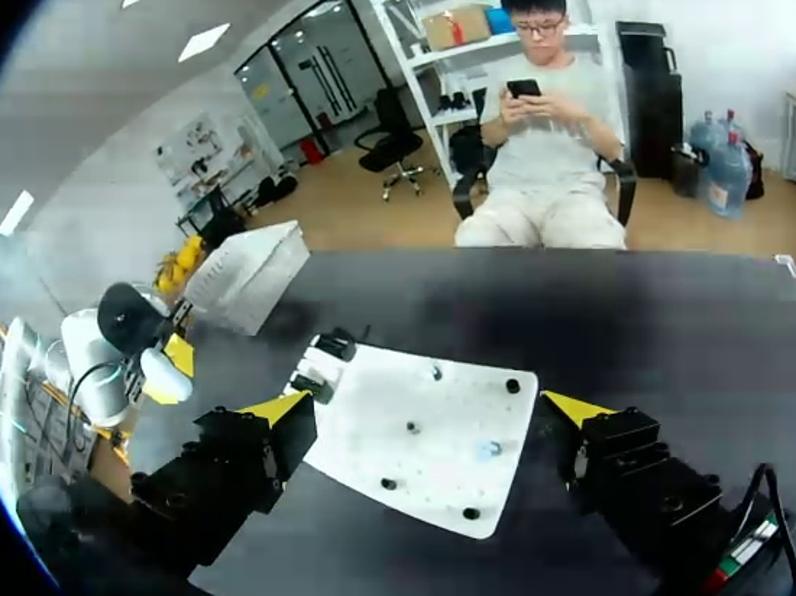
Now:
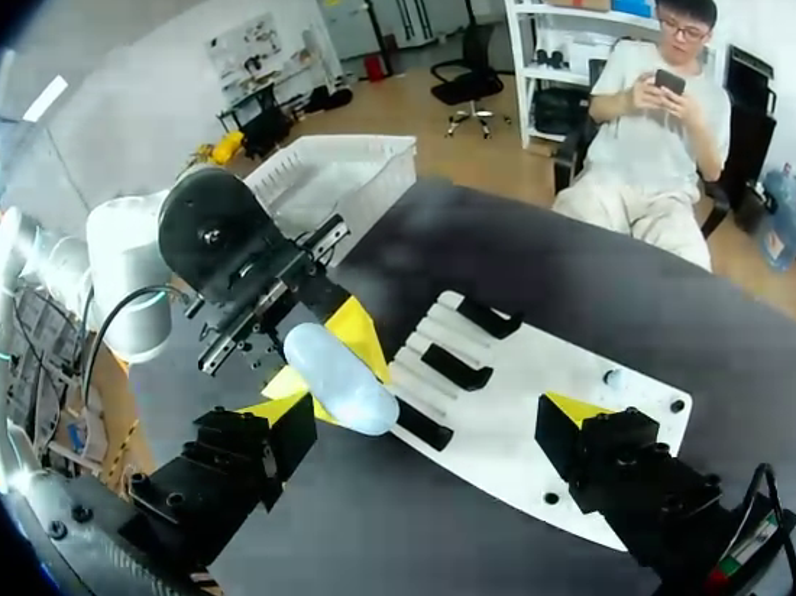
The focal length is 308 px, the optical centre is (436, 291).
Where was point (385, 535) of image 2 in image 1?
[285, 528]
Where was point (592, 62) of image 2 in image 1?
[475, 94]
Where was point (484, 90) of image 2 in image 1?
[406, 149]
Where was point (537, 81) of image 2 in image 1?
[450, 126]
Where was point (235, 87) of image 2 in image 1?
[187, 192]
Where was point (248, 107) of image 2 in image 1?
[202, 211]
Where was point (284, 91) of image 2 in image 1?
[233, 189]
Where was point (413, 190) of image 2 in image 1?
[309, 264]
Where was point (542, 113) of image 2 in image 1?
[459, 156]
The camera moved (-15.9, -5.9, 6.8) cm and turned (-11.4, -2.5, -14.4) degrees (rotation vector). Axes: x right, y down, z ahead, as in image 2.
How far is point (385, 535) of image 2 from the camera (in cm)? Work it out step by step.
In image 1: (285, 528)
Lens distortion: too large to triangulate
Estimated depth ≈ 20.6 cm
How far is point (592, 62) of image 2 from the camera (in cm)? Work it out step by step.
In image 1: (475, 94)
Lens distortion: too large to triangulate
Estimated depth ≈ 76.7 cm
